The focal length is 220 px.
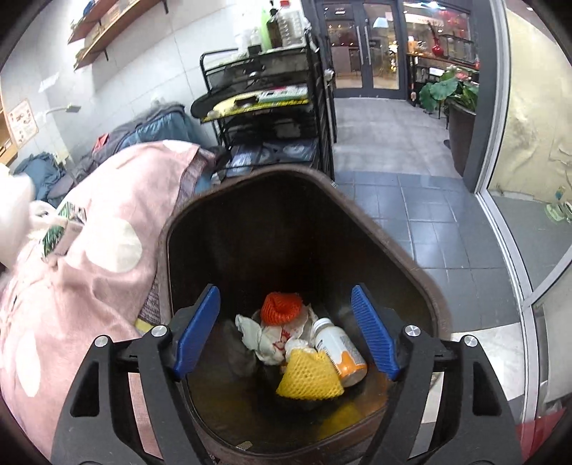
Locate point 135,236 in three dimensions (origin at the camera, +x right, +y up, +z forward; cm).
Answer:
(-16.9, -0.5, 20.4)

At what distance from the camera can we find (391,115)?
8.260 feet

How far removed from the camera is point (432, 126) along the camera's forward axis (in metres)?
2.14

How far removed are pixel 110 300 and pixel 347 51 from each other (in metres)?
4.40

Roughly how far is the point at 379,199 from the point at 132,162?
1.21 m

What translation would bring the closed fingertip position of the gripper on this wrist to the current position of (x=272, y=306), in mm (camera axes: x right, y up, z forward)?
(-28, -106, 276)

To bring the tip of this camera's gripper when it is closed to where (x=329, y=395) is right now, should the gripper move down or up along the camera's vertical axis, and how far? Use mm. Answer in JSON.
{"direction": "down", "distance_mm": 203}

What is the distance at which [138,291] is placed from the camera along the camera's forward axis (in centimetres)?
16.3

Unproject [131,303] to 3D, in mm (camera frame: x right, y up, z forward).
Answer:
(-134, -61, 148)

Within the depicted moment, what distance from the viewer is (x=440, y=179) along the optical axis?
123.8 centimetres

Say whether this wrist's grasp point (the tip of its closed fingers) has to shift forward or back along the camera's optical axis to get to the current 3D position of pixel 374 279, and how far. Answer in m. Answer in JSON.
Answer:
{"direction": "forward", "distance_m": 0.079}

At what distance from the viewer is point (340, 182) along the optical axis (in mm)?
1384

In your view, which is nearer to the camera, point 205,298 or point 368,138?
point 205,298

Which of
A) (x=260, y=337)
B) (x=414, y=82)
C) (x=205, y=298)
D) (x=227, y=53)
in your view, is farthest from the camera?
(x=414, y=82)

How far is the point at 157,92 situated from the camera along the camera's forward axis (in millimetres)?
1049

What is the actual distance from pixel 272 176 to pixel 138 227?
184mm

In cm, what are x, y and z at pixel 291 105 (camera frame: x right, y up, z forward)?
(1.1, 32.2, 49.6)

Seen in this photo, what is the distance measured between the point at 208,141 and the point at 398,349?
1.44m

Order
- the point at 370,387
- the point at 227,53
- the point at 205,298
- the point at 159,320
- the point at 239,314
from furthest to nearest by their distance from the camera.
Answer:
the point at 227,53 → the point at 239,314 → the point at 370,387 → the point at 159,320 → the point at 205,298

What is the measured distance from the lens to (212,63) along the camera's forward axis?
2.937ft

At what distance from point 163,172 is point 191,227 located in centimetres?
12.5

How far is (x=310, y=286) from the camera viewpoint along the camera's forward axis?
435 millimetres

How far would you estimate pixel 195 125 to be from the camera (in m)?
1.16

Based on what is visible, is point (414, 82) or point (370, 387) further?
point (414, 82)

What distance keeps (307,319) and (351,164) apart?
1.58 m

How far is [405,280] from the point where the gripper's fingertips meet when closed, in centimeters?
10.0
